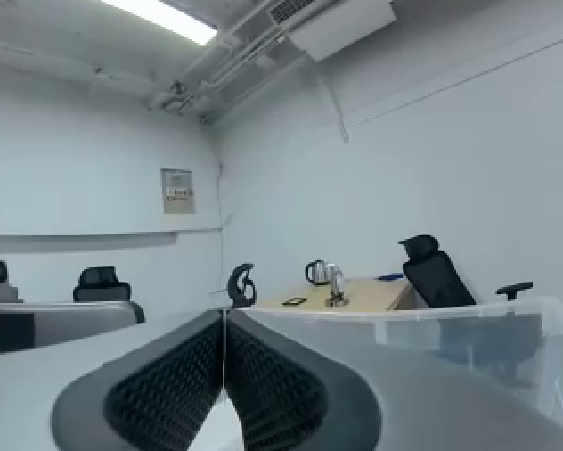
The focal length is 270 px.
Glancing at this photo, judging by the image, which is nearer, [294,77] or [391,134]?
[391,134]

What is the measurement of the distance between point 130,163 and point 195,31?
1511 millimetres

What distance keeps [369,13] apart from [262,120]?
5.319ft

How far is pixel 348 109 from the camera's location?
240.5 centimetres

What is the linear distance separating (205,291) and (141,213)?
3.989 ft

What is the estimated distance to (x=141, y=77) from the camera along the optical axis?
2.193 metres

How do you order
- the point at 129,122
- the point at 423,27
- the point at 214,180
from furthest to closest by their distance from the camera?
1. the point at 214,180
2. the point at 129,122
3. the point at 423,27

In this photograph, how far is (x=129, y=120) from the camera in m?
2.441

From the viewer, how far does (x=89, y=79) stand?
1.930 meters

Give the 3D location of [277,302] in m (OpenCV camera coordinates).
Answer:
(-0.026, 0.575, 2.054)

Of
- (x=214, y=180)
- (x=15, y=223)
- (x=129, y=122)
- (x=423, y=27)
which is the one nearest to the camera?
(x=15, y=223)

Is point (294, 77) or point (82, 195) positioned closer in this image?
point (82, 195)

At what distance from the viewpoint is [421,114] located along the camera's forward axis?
2.057 metres

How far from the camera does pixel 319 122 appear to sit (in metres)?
2.584

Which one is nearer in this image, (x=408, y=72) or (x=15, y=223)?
(x=15, y=223)

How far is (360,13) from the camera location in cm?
175.8

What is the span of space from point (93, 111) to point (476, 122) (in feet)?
11.252

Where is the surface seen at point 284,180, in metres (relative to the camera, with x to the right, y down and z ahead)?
(0.034, -0.468, 2.864)

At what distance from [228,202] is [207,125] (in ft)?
3.623

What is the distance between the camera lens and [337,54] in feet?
7.822

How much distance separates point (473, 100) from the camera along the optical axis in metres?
1.814

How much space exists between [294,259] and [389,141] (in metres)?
1.445

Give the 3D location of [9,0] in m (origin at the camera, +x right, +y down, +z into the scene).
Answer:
(-2.086, -1.692, 0.973)
